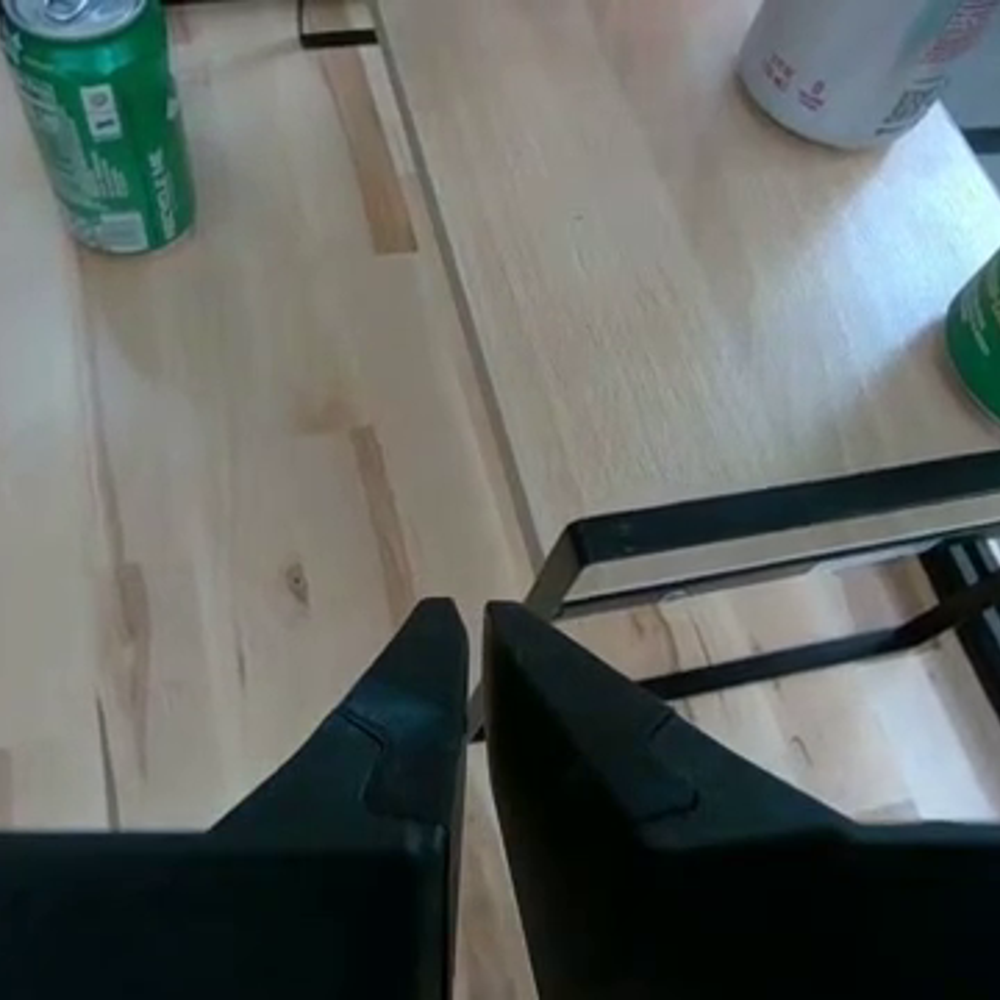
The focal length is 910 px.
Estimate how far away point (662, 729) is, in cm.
7.2
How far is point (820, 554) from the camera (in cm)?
22.9
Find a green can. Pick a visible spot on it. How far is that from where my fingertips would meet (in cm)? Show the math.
Where the fingertips would meet: pixel (493, 645), depth ≈ 10.9 cm
Green can: pixel (87, 45), depth ≈ 33.6 cm
Forward = object depth − fingertip depth = 33.6 − 10.9 = 22.7 cm
Right of the fingertips ≈ -13.0 cm
Down from the fingertips ≈ -18.5 cm
Distance = √(forward² + right² + down²) = √(22.7² + (-13.0)² + (-18.5)²) = 32.0 cm
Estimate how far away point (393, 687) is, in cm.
8.0
